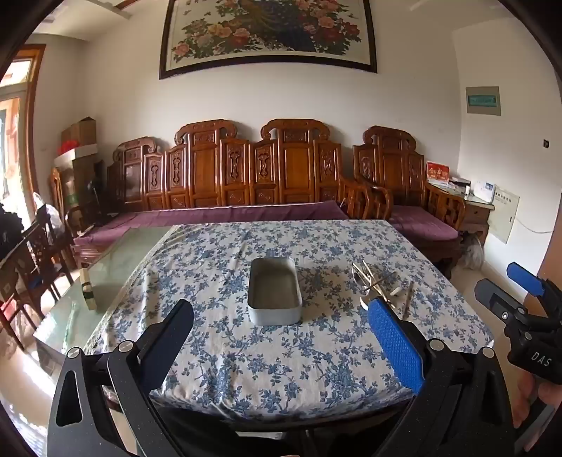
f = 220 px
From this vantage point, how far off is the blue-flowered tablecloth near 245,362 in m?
Approximately 0.37 meters.
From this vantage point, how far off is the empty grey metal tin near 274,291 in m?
Approximately 0.57 meters.
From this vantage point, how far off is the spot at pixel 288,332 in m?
Approximately 0.45 meters.
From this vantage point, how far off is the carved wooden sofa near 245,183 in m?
Approximately 1.57 meters.
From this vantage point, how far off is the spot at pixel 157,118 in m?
Approximately 1.40 meters.
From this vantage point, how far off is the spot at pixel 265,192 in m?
Approximately 1.59 meters.
